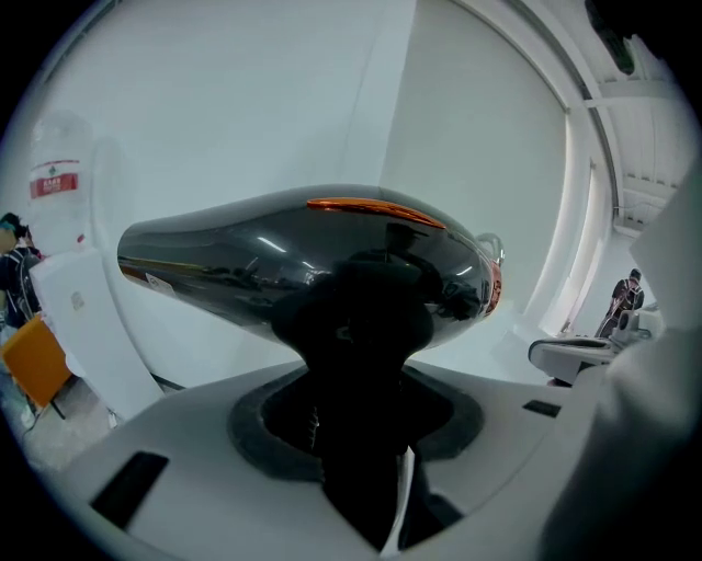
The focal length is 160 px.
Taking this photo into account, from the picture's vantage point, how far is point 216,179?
0.285 m

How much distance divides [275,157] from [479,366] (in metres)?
0.842

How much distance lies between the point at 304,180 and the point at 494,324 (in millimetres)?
747

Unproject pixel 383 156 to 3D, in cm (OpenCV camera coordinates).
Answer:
(7.3, -28.7, 33.0)

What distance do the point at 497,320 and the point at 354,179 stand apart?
2.215 ft

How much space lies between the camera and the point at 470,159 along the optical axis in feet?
1.572

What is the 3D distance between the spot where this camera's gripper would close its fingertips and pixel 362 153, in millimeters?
399

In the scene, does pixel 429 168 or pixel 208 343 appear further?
pixel 429 168

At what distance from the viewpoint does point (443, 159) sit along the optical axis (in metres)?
0.472

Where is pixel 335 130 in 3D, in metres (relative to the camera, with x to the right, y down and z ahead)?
(-0.037, -0.328, 0.292)

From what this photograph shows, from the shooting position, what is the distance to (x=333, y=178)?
0.335 meters

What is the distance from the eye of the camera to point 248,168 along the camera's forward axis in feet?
0.960

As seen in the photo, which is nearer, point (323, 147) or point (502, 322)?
point (323, 147)

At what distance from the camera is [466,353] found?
0.442 m

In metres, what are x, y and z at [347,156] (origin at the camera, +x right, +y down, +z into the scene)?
(-0.010, -0.276, 0.320)

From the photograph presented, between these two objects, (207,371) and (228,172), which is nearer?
(228,172)

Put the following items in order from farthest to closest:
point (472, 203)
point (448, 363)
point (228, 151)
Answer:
point (472, 203) → point (448, 363) → point (228, 151)

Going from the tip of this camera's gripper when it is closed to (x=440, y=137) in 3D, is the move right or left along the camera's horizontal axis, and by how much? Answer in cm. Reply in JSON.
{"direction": "right", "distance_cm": 30.6}

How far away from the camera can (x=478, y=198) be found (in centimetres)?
54.9

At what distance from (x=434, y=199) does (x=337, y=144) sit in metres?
0.403

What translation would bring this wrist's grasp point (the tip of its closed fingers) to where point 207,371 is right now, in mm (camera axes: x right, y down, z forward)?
(-421, 214, 239)

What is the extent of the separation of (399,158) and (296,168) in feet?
1.142

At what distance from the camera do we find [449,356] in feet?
1.395

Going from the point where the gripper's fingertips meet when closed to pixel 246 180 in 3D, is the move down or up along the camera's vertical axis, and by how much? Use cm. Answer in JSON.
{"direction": "up", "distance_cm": 27.6}

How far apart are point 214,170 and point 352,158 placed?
323mm

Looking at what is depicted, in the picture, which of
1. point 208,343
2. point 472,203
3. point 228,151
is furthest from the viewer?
point 472,203

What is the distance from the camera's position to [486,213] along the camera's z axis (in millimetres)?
580
